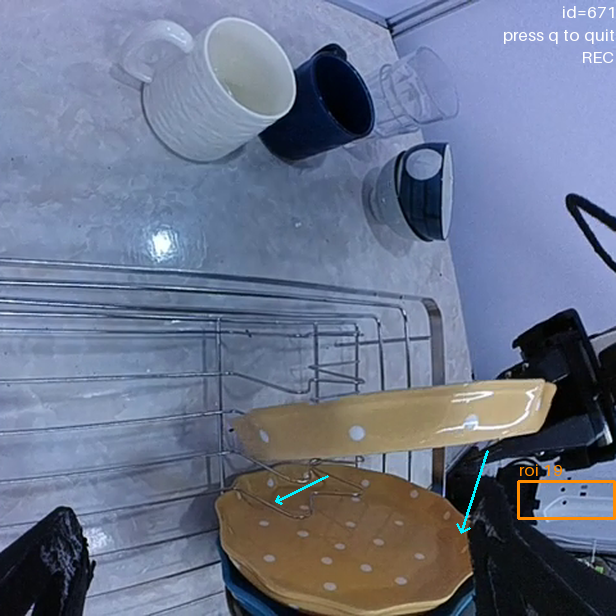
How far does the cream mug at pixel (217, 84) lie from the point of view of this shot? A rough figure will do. 283 millimeters
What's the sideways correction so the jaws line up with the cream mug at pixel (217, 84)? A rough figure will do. left: 35 millimeters
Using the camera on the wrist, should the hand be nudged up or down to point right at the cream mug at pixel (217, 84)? up
